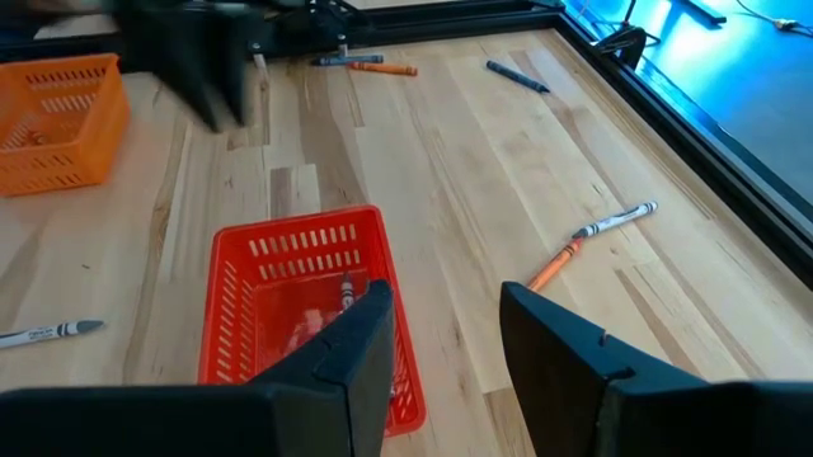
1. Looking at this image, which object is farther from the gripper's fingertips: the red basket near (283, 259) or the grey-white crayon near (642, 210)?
grey-white crayon
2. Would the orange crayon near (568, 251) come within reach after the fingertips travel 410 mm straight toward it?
Yes
